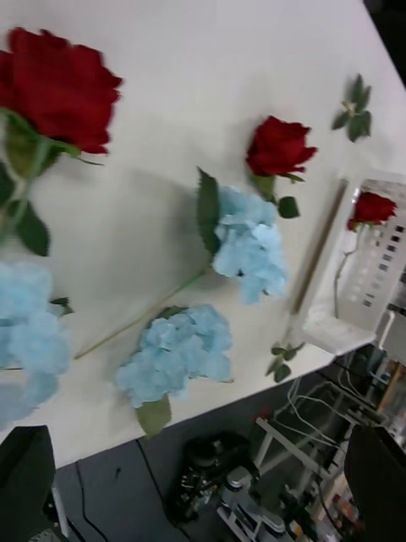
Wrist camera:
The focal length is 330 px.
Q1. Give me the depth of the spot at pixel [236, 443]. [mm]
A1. 2385 millimetres

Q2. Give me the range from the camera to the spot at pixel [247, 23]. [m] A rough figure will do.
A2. 0.37 metres

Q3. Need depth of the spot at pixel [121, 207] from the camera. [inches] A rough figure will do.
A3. 14 inches

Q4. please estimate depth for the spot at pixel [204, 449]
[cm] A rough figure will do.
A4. 213 centimetres

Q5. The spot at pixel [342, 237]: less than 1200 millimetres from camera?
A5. yes

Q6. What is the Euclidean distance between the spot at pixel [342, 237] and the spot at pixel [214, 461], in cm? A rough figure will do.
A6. 188 centimetres

